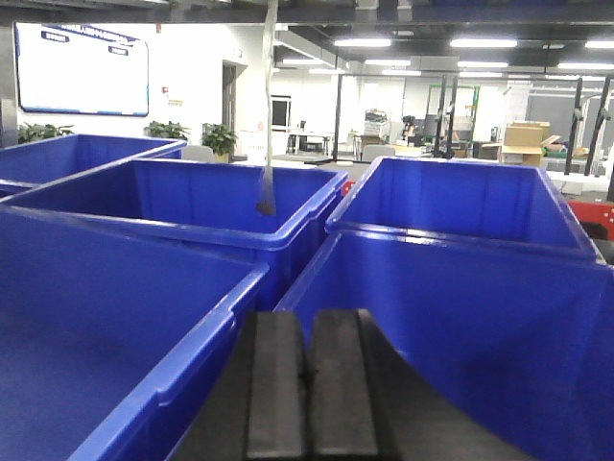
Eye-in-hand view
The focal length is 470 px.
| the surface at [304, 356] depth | 97 mm |
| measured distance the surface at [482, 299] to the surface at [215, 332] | 356 mm |
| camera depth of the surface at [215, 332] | 413 mm |
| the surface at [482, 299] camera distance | 603 mm |
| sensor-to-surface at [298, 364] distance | 94 mm |
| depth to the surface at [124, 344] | 602 mm |
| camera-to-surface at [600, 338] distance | 538 mm |
